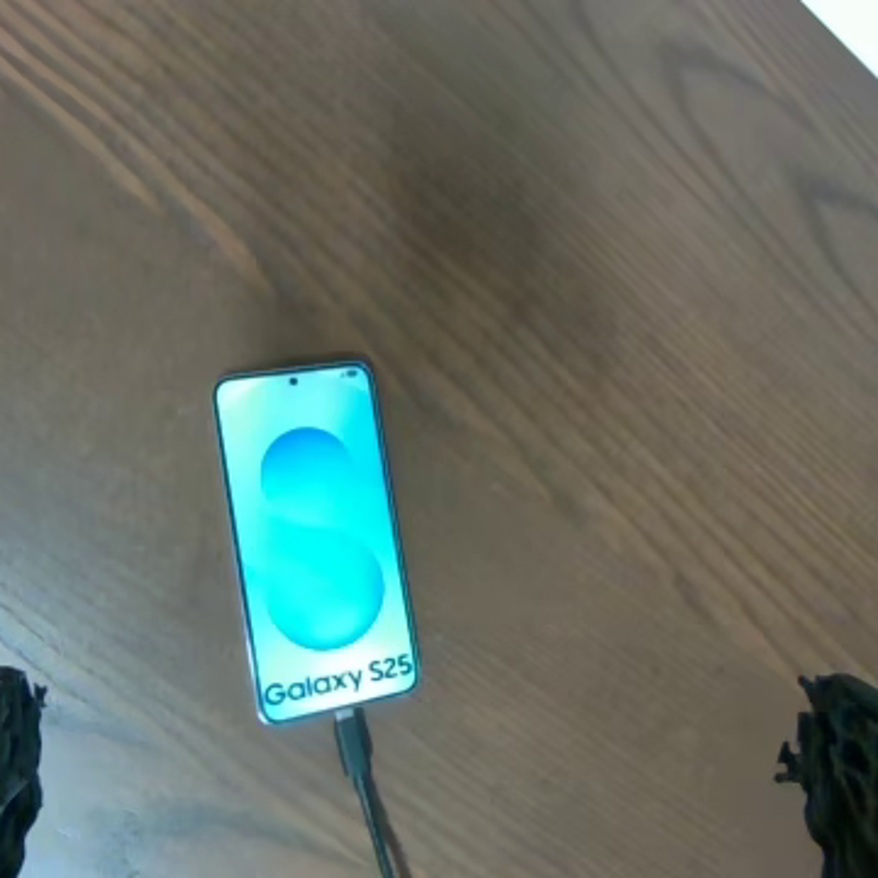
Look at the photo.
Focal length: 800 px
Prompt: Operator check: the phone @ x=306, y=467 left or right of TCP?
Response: left

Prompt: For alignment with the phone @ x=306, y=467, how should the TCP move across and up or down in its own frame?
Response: 47mm left and 87mm down

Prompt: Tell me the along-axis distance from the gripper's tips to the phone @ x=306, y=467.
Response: 227mm

